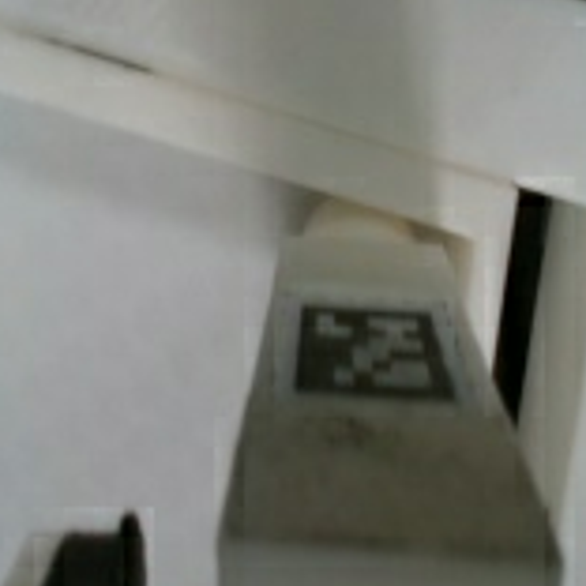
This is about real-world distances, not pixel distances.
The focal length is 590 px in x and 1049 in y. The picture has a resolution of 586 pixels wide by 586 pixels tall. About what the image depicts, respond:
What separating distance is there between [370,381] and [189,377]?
3.13 inches

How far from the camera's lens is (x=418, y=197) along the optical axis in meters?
0.110

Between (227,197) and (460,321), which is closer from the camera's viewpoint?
(460,321)

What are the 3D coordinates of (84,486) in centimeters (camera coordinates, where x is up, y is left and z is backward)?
(-2.7, 5.2, -15.4)

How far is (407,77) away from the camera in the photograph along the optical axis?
4.20 inches

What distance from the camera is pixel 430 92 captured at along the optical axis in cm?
10.7

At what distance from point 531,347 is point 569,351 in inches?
0.69

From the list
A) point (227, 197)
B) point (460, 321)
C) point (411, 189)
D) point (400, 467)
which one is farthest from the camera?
point (227, 197)

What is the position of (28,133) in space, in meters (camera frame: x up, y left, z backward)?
(0.021, 0.060, -0.141)

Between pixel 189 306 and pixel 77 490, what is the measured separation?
40 mm

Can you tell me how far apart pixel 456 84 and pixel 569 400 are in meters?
0.044

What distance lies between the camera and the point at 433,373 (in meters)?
0.077

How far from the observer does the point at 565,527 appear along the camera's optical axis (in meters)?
0.117

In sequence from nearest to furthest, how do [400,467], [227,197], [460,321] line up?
1. [400,467]
2. [460,321]
3. [227,197]

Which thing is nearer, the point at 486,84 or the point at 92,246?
the point at 486,84

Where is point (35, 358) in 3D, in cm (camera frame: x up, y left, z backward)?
(-0.9, 6.2, -15.0)

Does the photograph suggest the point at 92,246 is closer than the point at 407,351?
No

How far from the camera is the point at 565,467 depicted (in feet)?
0.385

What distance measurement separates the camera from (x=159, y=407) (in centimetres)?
14.9

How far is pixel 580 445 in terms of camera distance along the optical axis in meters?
0.115

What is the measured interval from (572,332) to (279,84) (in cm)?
6.5

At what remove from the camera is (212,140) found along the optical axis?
0.367ft
